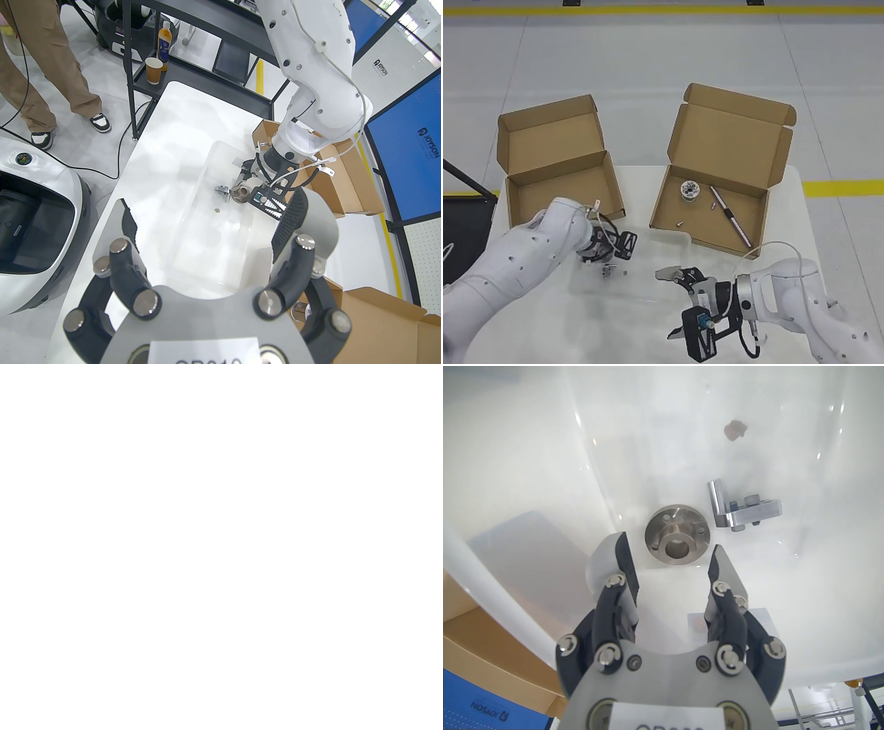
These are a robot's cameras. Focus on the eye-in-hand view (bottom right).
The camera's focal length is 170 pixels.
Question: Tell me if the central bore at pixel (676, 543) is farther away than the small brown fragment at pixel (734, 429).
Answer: Yes

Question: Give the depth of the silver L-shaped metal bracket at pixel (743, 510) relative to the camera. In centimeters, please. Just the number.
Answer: 11.1

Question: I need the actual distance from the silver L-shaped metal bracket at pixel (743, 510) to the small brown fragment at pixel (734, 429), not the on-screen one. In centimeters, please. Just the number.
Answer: 5.1

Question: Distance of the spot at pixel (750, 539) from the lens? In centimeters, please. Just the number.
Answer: 14.1

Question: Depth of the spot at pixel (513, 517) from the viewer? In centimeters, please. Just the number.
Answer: 14.0

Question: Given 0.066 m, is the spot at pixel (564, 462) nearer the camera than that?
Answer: No

